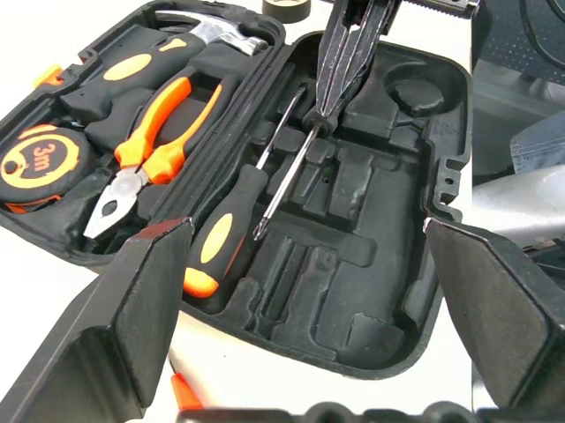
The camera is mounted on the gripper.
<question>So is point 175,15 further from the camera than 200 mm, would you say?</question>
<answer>yes</answer>
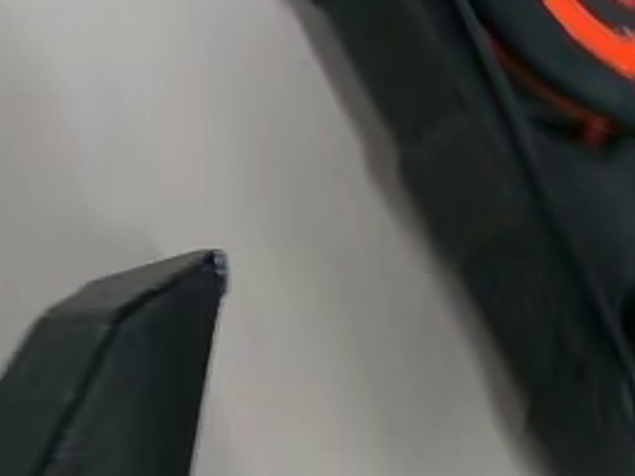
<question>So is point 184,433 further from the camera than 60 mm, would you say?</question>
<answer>yes</answer>
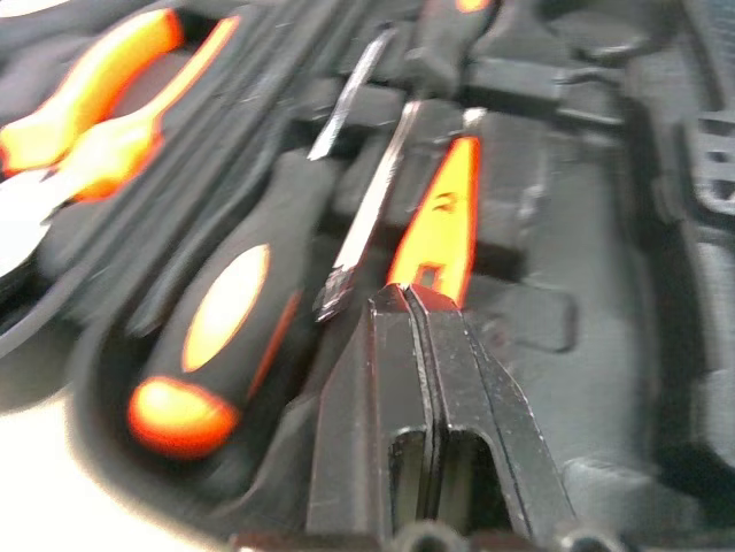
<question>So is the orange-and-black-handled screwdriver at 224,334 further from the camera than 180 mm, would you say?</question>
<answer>no</answer>
